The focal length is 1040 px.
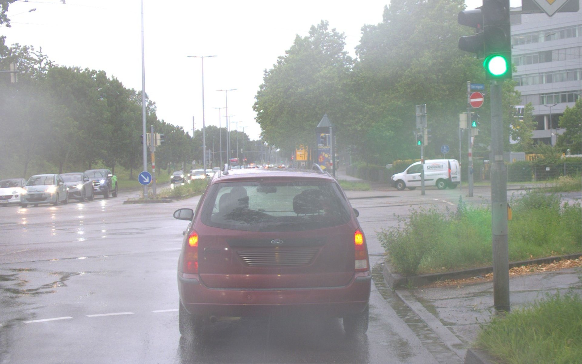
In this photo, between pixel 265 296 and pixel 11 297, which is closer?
pixel 265 296

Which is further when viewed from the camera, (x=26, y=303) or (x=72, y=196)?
(x=72, y=196)

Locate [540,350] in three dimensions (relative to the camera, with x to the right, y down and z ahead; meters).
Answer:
(1.70, 1.16, 7.03)

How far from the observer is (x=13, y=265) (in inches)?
633

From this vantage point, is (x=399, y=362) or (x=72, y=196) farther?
(x=72, y=196)

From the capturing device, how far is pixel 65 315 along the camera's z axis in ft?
35.1

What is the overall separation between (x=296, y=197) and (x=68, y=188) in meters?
37.1

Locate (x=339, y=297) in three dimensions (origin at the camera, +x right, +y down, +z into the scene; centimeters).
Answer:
(40, 93, 812)

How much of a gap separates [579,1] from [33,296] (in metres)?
6.85

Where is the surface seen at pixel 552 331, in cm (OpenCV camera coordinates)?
(184, 106, 728)

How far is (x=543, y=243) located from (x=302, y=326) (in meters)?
7.07

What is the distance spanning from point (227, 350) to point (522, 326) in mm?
2298

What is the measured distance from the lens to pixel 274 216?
8.18m

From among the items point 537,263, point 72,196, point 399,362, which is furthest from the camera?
point 72,196

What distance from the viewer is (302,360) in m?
8.08

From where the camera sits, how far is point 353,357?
26.5 ft

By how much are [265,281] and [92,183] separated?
48208mm

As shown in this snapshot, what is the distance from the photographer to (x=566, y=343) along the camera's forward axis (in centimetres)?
699

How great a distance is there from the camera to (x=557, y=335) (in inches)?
283

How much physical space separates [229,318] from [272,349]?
0.44 metres

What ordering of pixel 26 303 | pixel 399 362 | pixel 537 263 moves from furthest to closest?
1. pixel 537 263
2. pixel 26 303
3. pixel 399 362

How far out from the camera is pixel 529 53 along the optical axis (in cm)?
1036

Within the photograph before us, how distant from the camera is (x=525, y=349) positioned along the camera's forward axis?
7.09 meters
